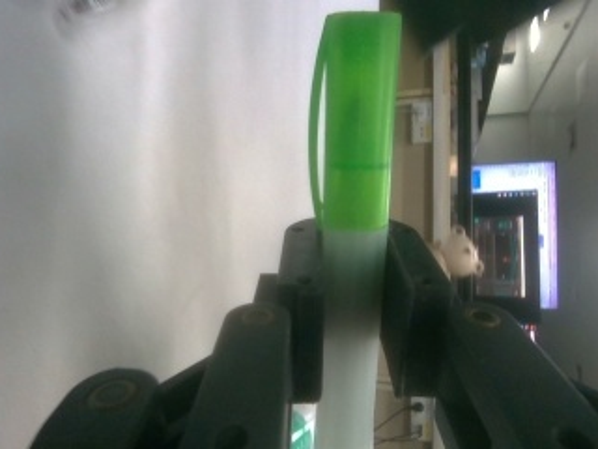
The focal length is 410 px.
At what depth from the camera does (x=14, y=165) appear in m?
0.085

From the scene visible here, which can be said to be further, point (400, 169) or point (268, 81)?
point (400, 169)

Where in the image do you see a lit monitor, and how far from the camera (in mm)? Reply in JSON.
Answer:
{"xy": [514, 234], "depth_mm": 1671}

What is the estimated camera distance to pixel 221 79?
0.162 m

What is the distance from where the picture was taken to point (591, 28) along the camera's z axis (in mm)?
3059

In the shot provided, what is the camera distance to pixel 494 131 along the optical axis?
3.644 metres

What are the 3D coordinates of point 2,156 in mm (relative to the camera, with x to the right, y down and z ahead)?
(-60, -14, 83)

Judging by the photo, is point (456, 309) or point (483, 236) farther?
point (483, 236)

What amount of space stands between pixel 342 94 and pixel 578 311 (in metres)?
4.018

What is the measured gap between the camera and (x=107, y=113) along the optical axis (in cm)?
10.8

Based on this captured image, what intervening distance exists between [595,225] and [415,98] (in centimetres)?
248.1

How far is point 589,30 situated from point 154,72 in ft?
13.198

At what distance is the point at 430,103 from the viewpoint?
148.6cm

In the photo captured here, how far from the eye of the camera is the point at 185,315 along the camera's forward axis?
0.454 feet

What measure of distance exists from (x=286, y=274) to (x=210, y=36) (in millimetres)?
116

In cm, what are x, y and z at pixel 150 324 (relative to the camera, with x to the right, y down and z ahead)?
(-4.4, 3.0, 12.2)

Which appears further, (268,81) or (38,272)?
(268,81)

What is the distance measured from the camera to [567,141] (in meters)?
3.384
